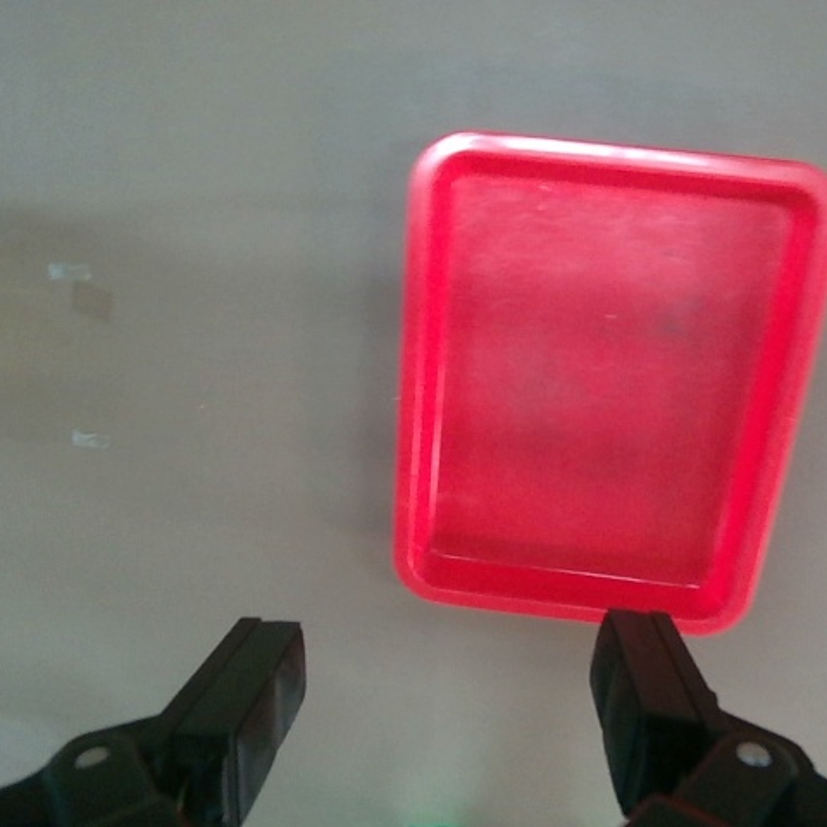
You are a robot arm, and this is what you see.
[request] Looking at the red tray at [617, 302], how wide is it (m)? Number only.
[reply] 0.265
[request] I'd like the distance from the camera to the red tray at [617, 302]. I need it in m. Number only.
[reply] 0.451
